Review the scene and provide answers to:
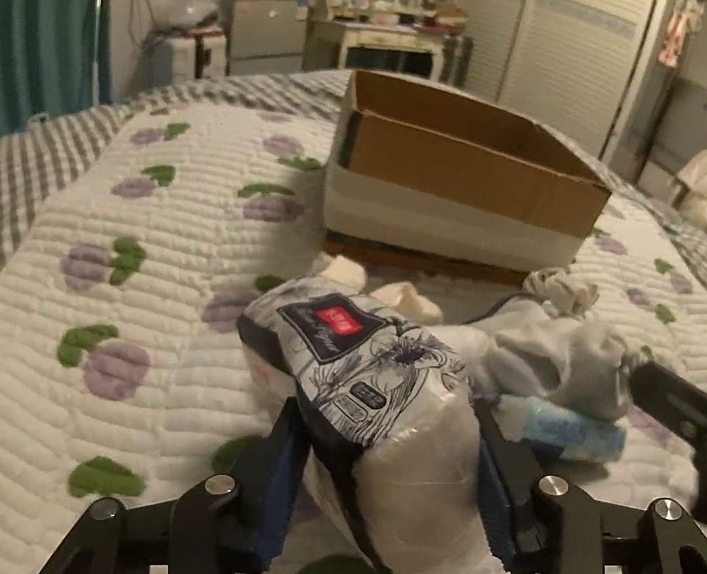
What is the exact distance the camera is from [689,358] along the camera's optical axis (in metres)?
0.291

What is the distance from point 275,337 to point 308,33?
2297 millimetres

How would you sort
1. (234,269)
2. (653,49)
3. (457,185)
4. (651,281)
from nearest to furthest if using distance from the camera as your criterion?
(457,185) < (234,269) < (651,281) < (653,49)

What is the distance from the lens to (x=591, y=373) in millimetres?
153

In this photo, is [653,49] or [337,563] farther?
[653,49]

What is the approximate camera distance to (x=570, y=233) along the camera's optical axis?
28.7 cm

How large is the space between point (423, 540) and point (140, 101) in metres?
0.590

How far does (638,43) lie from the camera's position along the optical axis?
1.467m

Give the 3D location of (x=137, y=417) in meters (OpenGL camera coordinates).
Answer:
(-0.126, -0.073, -0.199)

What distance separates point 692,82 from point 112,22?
3.866 metres

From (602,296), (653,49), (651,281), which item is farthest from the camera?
(653,49)

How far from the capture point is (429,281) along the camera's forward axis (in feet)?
1.004

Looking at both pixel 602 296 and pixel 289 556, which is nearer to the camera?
pixel 289 556

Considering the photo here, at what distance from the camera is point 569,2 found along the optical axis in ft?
5.517

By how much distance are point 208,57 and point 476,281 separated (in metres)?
1.692

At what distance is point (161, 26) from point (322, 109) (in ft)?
5.411

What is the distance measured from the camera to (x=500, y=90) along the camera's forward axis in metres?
2.341

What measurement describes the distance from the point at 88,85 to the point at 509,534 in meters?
2.240

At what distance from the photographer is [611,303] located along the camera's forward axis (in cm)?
31.5

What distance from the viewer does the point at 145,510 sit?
2.74 inches

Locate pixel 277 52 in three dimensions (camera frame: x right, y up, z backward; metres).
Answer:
(-0.383, 1.129, -1.682)

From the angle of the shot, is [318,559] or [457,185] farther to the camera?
[457,185]

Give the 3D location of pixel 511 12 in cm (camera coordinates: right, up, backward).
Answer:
(98.6, 182.1, -203.1)
